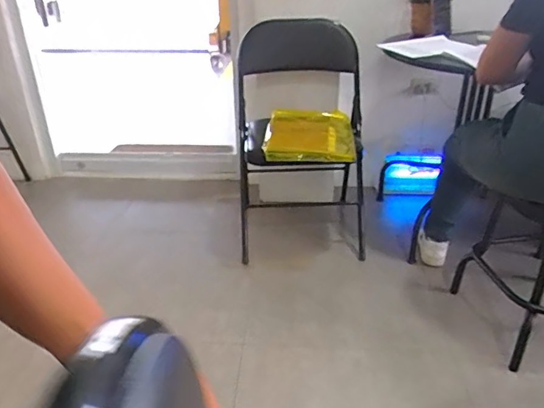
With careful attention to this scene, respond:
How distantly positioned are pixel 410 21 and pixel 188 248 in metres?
1.228

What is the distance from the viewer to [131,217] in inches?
80.87

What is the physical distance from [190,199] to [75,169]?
27.23 inches

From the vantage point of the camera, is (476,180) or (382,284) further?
(382,284)

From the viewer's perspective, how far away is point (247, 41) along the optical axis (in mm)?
1865

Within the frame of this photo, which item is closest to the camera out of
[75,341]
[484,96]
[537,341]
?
[75,341]

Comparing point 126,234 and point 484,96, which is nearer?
point 484,96

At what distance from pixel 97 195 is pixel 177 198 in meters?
0.392

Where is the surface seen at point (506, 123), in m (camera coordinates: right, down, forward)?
(0.602, -0.207, 1.220)

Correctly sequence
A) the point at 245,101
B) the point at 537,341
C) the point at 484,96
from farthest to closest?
the point at 245,101, the point at 484,96, the point at 537,341

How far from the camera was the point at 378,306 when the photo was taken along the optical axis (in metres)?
1.415

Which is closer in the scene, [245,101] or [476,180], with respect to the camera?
[476,180]

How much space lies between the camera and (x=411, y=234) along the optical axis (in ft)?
5.682

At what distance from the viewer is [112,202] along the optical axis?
7.013 ft

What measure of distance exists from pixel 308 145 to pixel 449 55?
48.7 centimetres

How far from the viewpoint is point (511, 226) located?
4.263 ft

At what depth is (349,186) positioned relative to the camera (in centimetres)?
185.0

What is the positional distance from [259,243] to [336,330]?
446 millimetres

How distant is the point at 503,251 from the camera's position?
1688 mm

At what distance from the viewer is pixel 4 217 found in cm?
37.7

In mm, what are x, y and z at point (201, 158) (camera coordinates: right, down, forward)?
(-344, -221, 2313)

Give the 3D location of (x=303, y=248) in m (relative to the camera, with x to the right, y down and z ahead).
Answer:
(0.110, 0.154, 1.654)

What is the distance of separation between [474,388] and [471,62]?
872 mm
